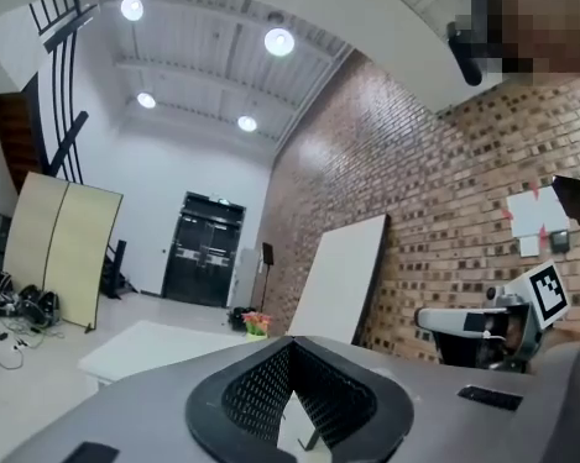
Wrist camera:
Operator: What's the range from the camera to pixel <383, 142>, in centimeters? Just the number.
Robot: 164.5
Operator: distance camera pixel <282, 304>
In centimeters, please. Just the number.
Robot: 286.1
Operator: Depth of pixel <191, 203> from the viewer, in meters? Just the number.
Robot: 5.413
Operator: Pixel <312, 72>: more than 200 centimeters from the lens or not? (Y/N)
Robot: Y.
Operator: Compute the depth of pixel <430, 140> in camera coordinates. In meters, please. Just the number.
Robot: 1.151
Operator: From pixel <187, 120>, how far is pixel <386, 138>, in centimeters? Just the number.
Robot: 661.5
